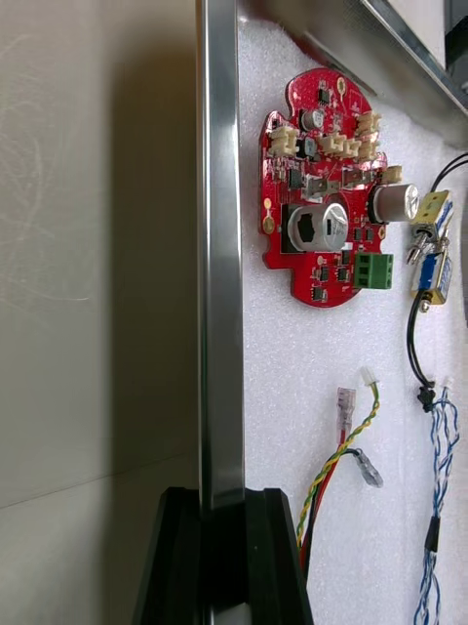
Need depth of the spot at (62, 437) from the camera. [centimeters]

10.6cm

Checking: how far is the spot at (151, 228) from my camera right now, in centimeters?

12.5cm

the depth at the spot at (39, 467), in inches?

4.0in

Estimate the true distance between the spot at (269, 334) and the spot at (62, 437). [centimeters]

8.0cm

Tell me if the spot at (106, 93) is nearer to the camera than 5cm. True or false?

False

